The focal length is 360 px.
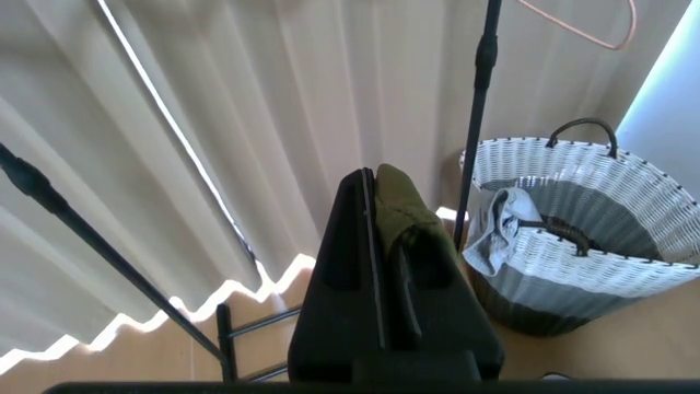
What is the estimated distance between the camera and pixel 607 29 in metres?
0.84

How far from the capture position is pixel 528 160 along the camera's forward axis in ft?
3.11

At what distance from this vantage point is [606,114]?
1049 mm

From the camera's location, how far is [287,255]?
45.58 inches

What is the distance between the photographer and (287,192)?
974mm

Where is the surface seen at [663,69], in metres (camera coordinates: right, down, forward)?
(0.914, -0.358, 1.011)

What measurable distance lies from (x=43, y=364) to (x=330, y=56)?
1390 mm

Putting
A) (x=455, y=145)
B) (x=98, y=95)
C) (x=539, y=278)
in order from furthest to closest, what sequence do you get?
(x=455, y=145) > (x=539, y=278) > (x=98, y=95)

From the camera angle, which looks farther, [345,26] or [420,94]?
[420,94]

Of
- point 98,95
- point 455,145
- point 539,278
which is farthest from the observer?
point 455,145

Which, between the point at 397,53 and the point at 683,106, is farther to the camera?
the point at 683,106

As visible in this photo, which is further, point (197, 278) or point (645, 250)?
point (197, 278)

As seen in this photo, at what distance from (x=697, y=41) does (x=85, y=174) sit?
1.54 metres

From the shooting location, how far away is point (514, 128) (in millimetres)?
995

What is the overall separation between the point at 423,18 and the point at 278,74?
0.32 metres

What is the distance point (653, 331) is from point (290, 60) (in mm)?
1186

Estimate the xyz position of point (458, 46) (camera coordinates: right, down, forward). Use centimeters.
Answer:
(25.2, -32.8, 78.4)

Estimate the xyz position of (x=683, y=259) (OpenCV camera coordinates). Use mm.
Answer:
(761, 147, 790)

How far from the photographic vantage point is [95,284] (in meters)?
1.00

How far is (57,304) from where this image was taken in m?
1.02

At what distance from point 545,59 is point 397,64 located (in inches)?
14.83

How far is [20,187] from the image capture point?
0.48 m

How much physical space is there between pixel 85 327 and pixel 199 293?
1.194 ft
